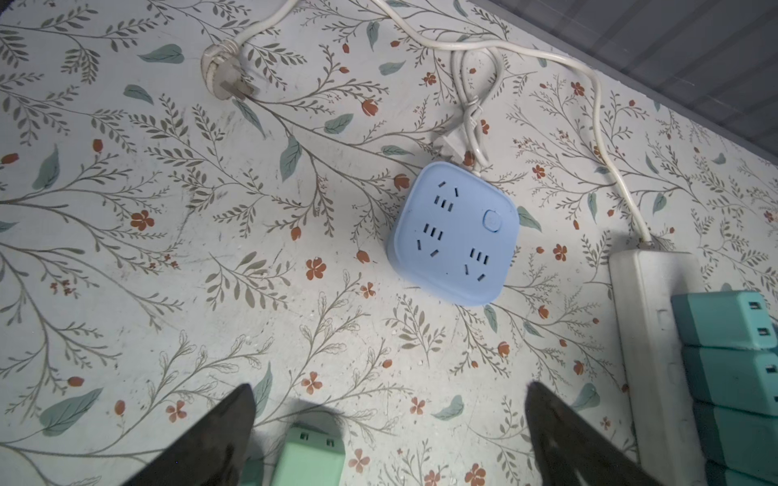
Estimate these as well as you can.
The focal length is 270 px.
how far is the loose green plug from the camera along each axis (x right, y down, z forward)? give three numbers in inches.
(-2.0, 5.0, 6.7)
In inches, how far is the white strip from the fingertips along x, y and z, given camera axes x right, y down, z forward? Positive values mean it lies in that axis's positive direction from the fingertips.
(9.0, 1.0, 5.8)
